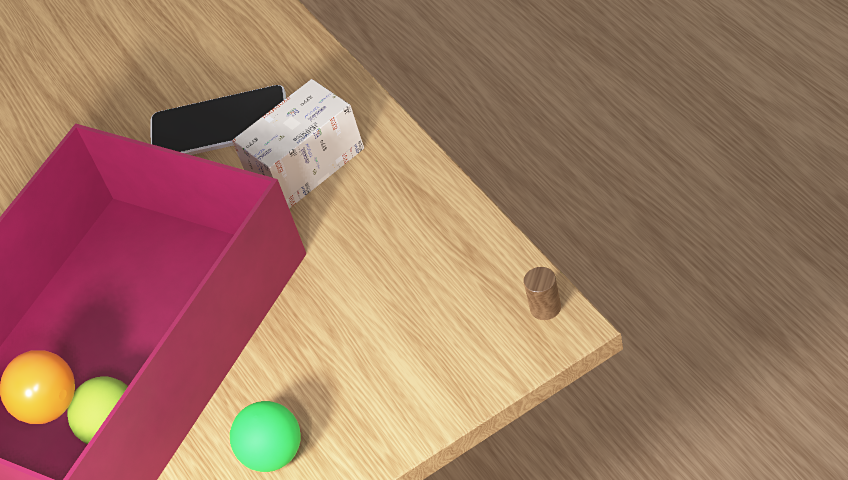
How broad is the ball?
0.06 meters
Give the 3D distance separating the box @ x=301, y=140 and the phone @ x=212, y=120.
0.18 meters
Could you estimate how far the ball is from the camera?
1.46 meters
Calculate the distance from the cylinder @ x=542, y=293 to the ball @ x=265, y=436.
0.30 meters
